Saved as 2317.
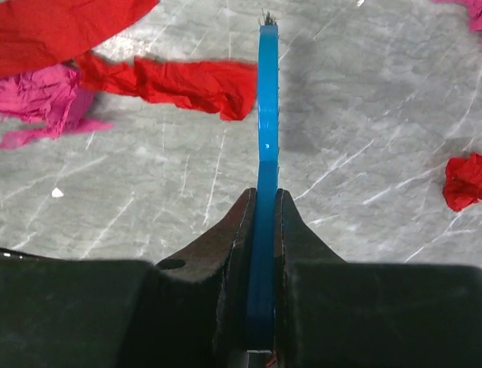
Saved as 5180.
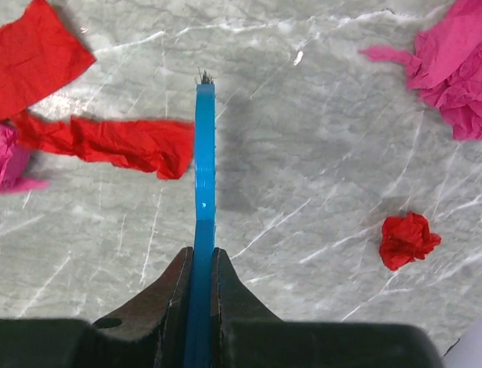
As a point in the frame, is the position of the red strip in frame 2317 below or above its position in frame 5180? above
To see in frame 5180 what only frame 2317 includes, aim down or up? down
